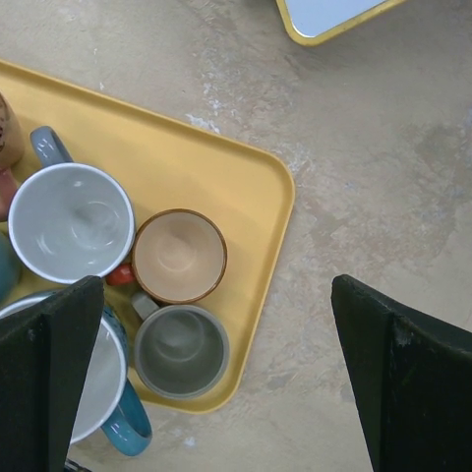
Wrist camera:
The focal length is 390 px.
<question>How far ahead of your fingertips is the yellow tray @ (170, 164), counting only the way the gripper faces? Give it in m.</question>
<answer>About 0.16 m, forward only.</answer>
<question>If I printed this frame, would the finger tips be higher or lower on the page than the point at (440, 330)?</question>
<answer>The finger tips are higher in the frame.</answer>
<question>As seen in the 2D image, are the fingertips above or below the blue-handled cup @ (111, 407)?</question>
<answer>The fingertips appear above the blue-handled cup @ (111, 407) in the 2D image.</answer>
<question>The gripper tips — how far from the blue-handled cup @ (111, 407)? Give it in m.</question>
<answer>Around 0.11 m, I'd say.</answer>
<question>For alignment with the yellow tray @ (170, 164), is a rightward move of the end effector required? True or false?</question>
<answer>False.</answer>
